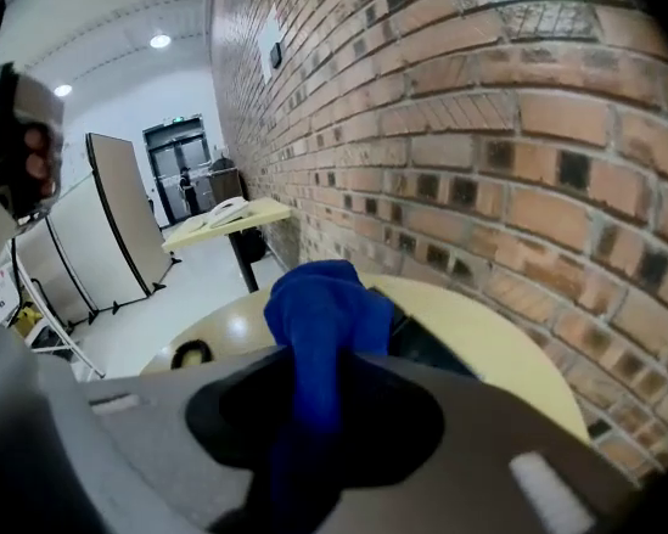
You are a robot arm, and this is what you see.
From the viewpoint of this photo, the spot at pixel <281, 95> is 57.1 centimetres away.
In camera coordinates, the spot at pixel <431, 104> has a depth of 21.3 centimetres.
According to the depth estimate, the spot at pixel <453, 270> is 30.8 centimetres from the camera.
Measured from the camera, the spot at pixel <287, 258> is 141.8 centimetres away.
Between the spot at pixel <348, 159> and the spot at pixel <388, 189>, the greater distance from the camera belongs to the spot at pixel <348, 159>.
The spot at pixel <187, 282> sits 167.1 centimetres from the camera.
